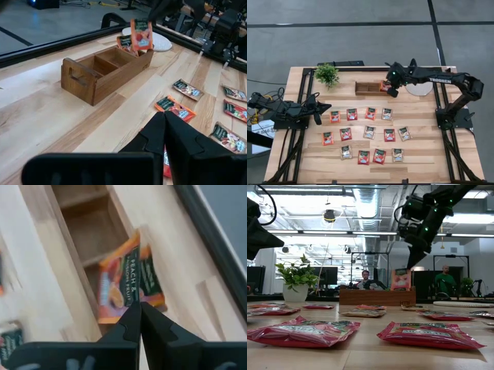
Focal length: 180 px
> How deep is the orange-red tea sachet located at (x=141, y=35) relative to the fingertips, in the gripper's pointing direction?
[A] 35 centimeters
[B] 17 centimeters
[A]
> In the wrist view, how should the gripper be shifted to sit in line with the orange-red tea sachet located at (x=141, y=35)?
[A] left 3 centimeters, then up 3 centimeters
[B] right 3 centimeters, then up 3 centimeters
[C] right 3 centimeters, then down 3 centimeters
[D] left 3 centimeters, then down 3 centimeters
[A]
